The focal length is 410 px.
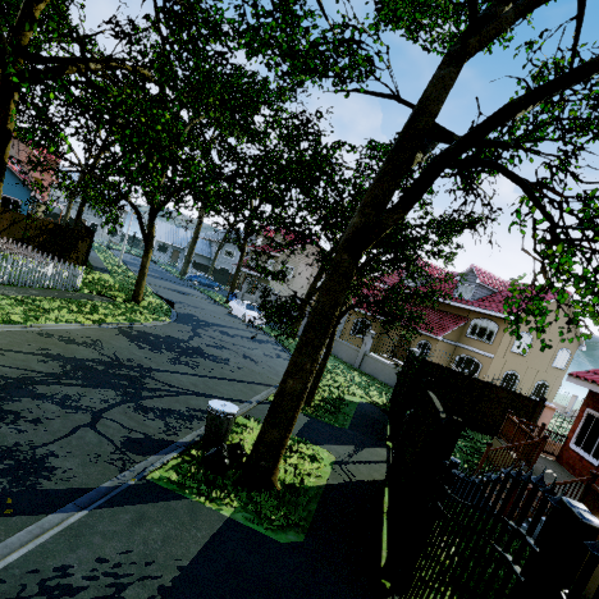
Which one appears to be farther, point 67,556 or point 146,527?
point 146,527

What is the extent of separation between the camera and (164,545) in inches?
193

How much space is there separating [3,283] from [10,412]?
1094 cm

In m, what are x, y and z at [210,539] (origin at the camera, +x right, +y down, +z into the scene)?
(-1.26, 3.38, 5.34)

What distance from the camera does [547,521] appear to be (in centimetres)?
272

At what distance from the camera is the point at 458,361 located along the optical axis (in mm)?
32733

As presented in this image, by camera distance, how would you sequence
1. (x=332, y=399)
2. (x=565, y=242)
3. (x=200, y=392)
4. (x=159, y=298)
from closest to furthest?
(x=565, y=242) → (x=200, y=392) → (x=332, y=399) → (x=159, y=298)

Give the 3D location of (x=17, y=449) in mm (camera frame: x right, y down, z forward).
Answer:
(-4425, 2351, 5805)

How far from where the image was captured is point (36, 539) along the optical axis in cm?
433

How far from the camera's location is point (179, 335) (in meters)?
17.9

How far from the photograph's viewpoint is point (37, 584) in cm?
375

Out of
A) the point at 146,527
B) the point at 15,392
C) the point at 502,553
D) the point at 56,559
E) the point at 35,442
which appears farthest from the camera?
the point at 15,392

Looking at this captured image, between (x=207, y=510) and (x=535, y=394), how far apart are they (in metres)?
35.4

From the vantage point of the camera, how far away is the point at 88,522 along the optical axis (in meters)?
4.89

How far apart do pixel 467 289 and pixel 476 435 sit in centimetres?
1941

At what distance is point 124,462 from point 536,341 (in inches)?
1317

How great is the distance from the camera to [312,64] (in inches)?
365

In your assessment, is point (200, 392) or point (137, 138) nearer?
point (137, 138)

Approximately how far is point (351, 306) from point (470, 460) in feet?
20.8

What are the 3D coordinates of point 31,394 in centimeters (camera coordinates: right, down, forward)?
(-546, 194, 767)

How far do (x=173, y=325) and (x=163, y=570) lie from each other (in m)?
16.1

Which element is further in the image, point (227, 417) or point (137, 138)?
point (137, 138)

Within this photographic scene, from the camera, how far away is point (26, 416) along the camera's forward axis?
6.82m
